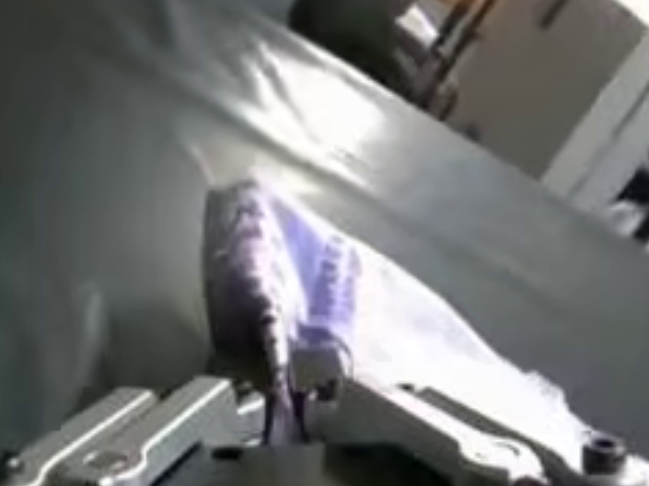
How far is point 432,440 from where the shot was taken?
18.6 cm

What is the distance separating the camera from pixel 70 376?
298 millimetres

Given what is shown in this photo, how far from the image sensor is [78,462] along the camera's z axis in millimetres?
171

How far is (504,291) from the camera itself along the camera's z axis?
0.495 metres

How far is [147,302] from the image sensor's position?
1.159 feet

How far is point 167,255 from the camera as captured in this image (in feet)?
1.289

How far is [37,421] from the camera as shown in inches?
10.83

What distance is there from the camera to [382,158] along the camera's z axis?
599 millimetres

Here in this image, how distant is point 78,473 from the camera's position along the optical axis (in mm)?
163
